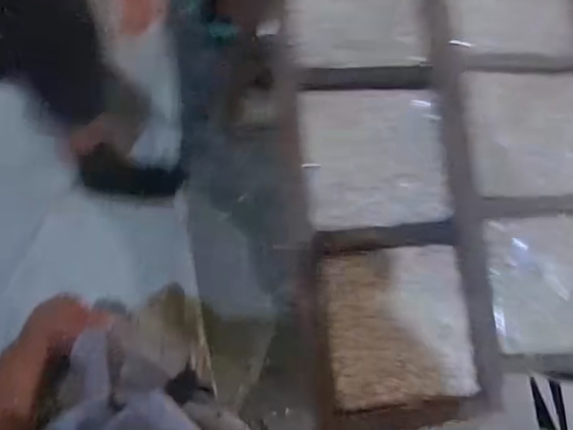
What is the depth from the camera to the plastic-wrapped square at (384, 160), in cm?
68.3
